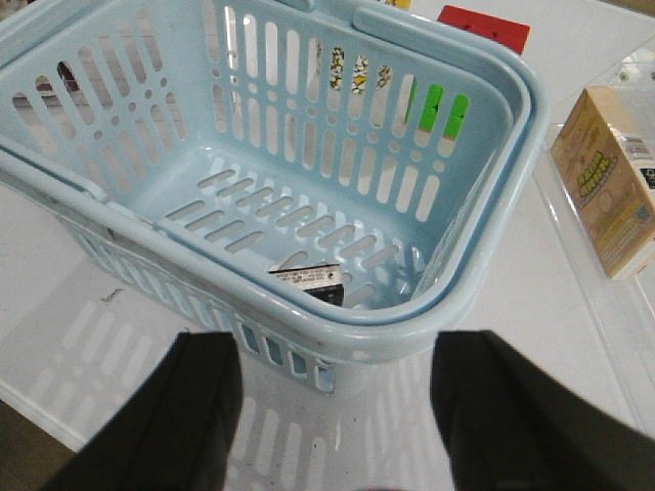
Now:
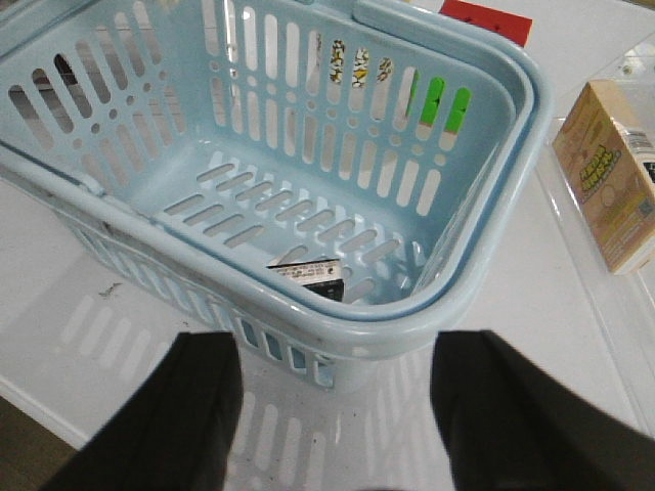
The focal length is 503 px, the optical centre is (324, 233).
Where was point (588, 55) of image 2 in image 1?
[586, 62]
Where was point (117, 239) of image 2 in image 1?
[120, 245]
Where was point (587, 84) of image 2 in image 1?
[585, 90]
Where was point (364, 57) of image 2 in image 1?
[364, 64]
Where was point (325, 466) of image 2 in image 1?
[326, 471]
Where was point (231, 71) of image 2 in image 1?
[232, 77]
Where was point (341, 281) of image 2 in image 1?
[341, 286]
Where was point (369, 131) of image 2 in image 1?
[369, 137]
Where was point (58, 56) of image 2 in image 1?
[61, 64]
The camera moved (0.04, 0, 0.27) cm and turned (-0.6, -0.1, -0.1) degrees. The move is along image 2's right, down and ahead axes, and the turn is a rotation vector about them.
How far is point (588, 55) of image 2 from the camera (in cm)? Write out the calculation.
Match in image 1: (586, 62)
Lens distortion: small
With the camera's turn undone = (586, 62) rotated by (0.6, 0.1, 0.1) degrees = (588, 56)
Parallax in y = 56 - 55 = 1 px, too small to triangulate
Depth by eye ≈ 62.3 cm
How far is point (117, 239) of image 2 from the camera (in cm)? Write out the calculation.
Match in image 1: (120, 245)
Lens distortion: small
With the camera's turn undone = (120, 245) rotated by (0.6, 0.1, 0.1) degrees = (121, 239)
Parallax in x = 121 - 117 = 4 px, too small to triangulate
Depth by eye ≈ 23.4 cm
